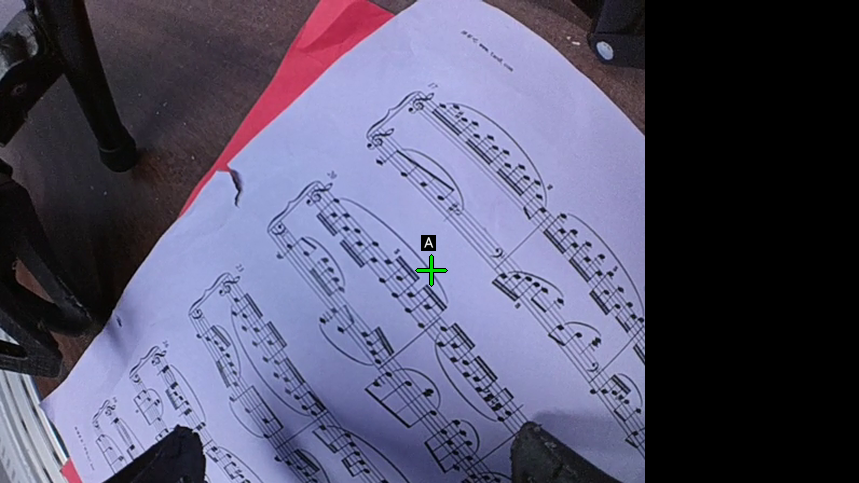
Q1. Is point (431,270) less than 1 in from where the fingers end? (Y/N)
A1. N.

